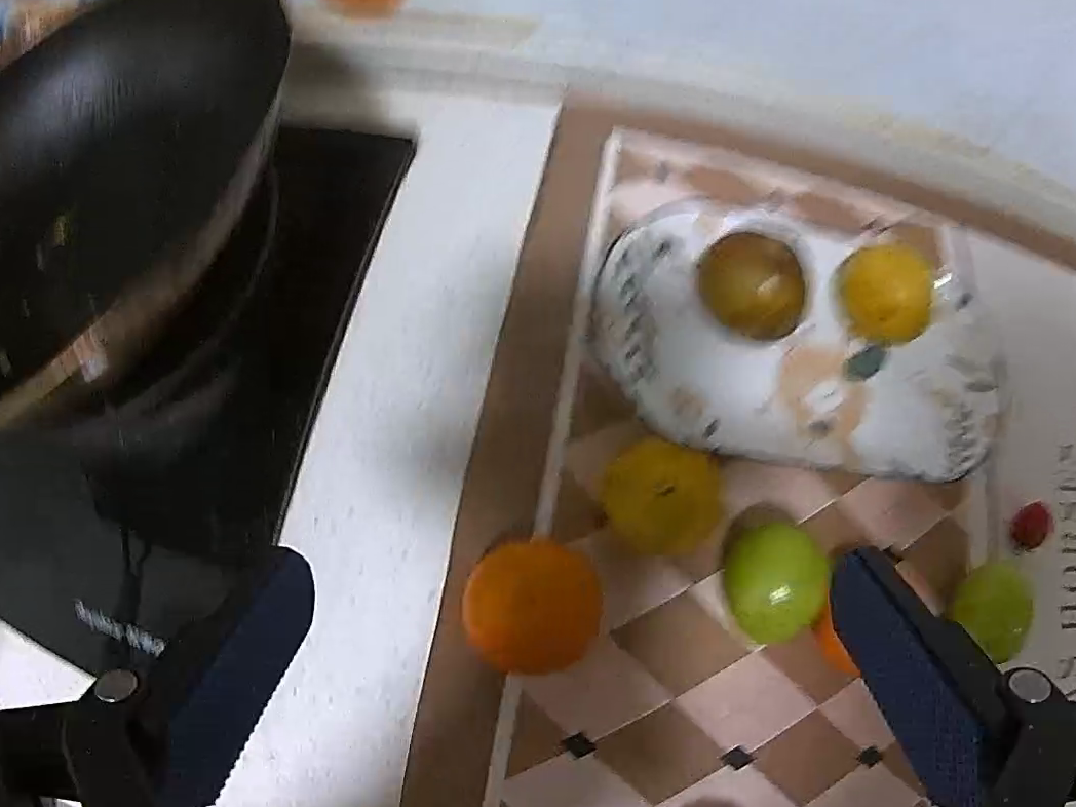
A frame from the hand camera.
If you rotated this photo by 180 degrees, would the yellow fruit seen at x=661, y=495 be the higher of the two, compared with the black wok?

yes

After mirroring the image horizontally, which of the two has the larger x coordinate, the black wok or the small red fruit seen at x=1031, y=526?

the black wok

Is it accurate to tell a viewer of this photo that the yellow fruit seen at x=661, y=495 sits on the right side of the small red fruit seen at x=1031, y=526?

no

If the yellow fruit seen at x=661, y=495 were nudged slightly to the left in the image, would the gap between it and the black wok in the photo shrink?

yes

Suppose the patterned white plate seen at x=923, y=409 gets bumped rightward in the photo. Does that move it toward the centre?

no

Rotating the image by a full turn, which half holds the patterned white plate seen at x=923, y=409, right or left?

right

